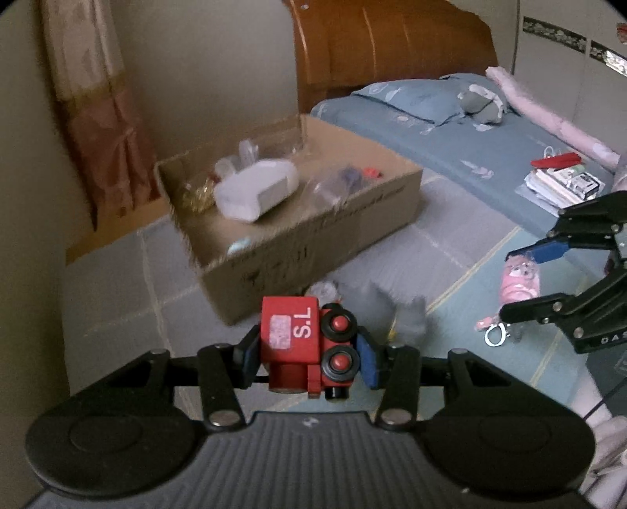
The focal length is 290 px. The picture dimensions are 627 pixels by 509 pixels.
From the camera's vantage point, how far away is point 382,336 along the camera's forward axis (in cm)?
20.6

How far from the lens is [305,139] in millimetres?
451

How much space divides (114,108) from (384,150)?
0.740 meters

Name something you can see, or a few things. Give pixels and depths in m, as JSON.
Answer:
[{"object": "red toy train", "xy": [301, 344], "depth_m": 0.133}]

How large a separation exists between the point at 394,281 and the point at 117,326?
11.19 inches

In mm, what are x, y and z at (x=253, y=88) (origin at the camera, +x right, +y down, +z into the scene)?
(-243, -749, 1065)

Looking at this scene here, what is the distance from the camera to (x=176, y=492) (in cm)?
3.5

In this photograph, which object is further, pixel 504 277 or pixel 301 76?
pixel 301 76

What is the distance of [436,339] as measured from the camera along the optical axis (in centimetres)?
23.2

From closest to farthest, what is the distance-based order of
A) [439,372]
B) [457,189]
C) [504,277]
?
[439,372] < [504,277] < [457,189]

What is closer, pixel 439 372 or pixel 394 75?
pixel 439 372

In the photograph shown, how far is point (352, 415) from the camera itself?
0.060 meters

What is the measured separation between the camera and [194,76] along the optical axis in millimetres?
898

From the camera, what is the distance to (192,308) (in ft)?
0.864

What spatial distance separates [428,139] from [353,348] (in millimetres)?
859

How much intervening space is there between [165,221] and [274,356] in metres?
0.312

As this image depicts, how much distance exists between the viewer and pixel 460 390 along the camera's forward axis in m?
0.066

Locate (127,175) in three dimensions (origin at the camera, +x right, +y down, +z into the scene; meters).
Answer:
(-0.536, -0.260, 0.705)
